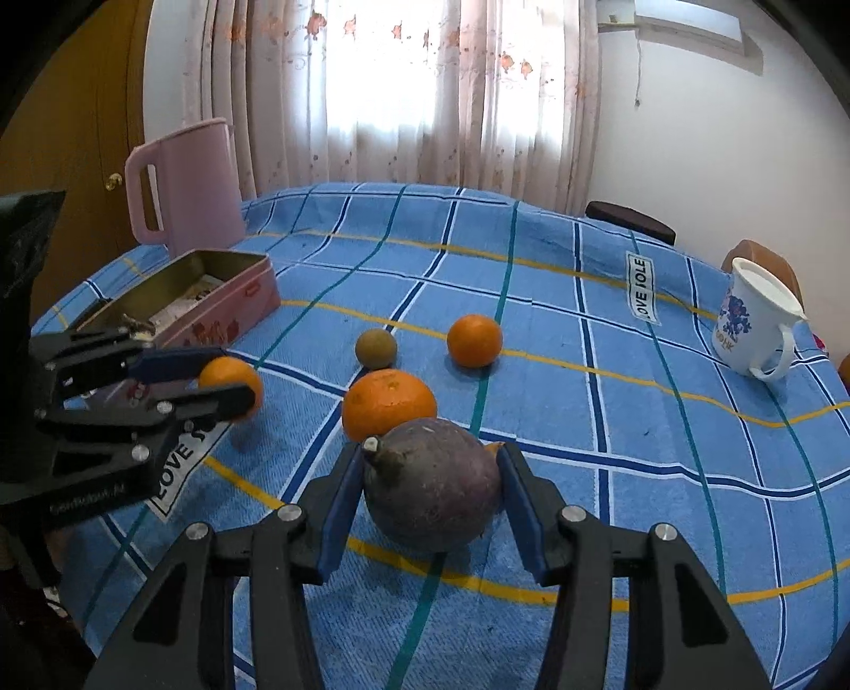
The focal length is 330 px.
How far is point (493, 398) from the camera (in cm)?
19.5
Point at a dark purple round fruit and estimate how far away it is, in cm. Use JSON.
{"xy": [432, 485], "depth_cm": 9.3}
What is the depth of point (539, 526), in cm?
7.0
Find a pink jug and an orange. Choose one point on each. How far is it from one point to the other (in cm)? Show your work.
Pink jug: pixel (199, 195), depth ~ 33.8 cm
Orange: pixel (385, 398), depth ~ 14.9 cm
Offset in the image plane ~ 40.9 cm
Depth offset = 33.8 - 14.9 = 18.9 cm
Distance = sqrt(offset in the image plane**2 + depth offset**2) = sqrt(40.9**2 + 18.9**2) = 45.1 cm
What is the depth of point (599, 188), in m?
1.94
